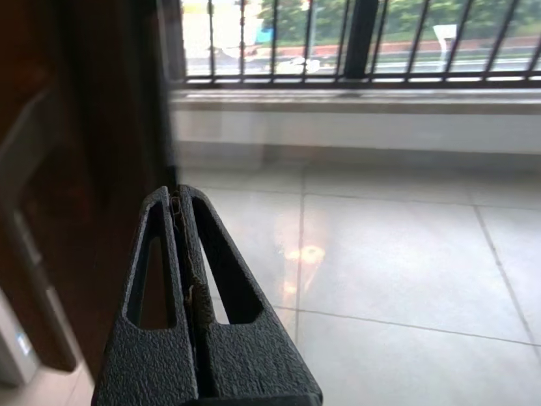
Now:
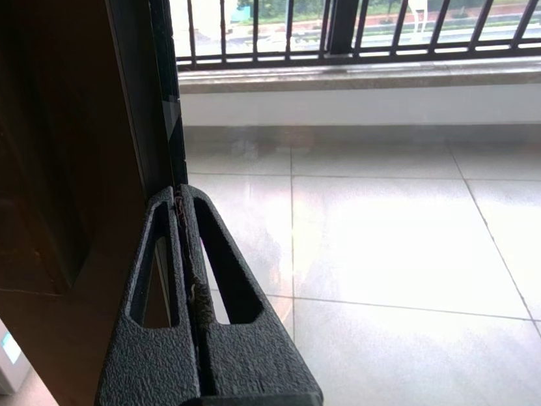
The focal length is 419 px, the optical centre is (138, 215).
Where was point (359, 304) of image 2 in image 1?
[361, 319]
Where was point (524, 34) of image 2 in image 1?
[536, 67]
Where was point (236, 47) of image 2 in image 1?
[256, 68]
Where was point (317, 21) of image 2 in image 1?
[337, 46]
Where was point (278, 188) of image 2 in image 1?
[288, 205]
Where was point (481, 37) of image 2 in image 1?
[494, 68]
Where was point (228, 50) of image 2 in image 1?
[247, 71]
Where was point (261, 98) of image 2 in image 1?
[276, 118]
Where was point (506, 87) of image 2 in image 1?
[517, 117]
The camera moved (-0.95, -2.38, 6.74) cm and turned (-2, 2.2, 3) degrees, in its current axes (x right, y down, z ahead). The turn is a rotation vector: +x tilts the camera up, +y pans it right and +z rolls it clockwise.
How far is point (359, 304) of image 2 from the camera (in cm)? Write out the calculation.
In image 1: (361, 319)
Lens distortion: small
Corrected for the turn = (361, 319) rotated by (2, -2.2, -3) degrees = (344, 291)
Disparity in x = 344 - 359 = -15 px
Pixels from centre = 344 - 138 = 206 px
Depth = (focal length · move right - pixels from centre · move ahead) / disparity = (419 · (-0.95) - 206 · 6.74) / (-15) = (-398.05 - 1388.44) / (-15) = -1786.49 / (-15) = 119.1 cm
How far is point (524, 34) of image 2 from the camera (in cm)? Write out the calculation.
In image 1: (536, 67)
Lens distortion: too large to triangulate
Depth ≈ 144.4 cm
